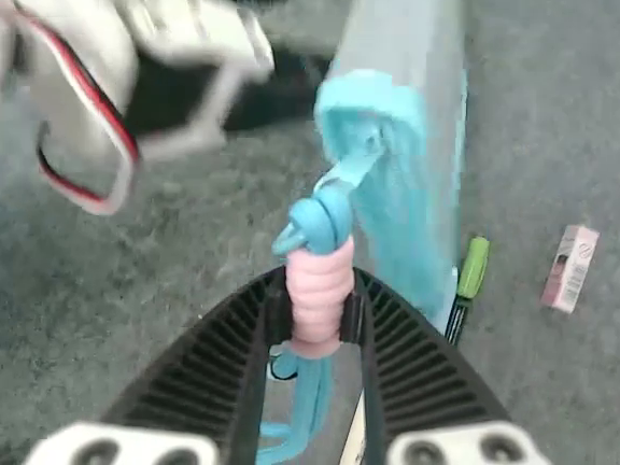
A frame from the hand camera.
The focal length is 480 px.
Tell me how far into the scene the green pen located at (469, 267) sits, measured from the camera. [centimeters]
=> 32.5 centimeters.
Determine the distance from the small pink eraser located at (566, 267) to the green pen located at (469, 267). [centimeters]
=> 7.3 centimeters.
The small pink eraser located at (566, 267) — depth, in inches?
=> 13.4 inches.
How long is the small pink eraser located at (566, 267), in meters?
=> 0.064 meters.
